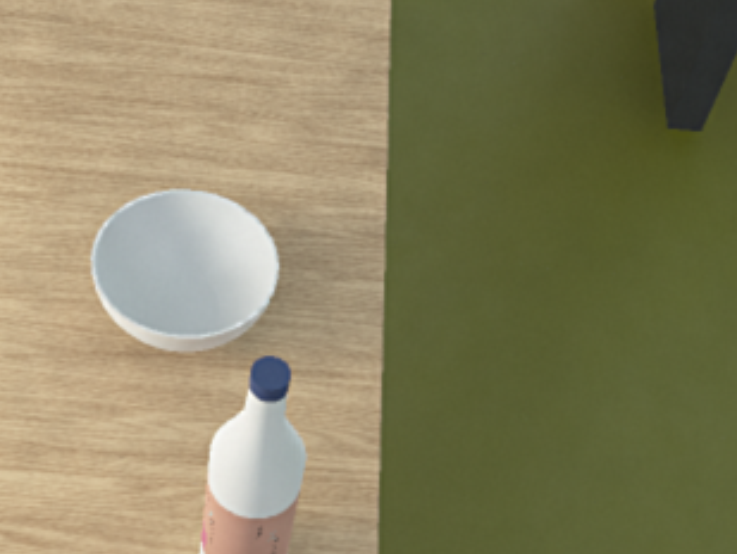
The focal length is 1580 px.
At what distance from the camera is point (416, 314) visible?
271.9 centimetres

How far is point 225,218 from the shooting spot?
1557 mm

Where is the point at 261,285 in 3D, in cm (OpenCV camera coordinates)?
(-10.4, 0.8, 153.3)

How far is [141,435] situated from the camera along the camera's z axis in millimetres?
1451

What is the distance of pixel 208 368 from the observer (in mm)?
1507

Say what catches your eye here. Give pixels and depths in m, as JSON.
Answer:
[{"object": "bowl", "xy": [184, 268], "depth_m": 1.569}, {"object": "bottle", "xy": [254, 490], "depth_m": 1.214}]

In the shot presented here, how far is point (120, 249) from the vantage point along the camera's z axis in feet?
5.042

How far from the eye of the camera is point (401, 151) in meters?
2.944

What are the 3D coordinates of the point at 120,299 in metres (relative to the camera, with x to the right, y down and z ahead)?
(-0.241, 0.022, 1.521)

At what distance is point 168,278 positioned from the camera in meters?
1.561

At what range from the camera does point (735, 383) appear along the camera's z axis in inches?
107.14
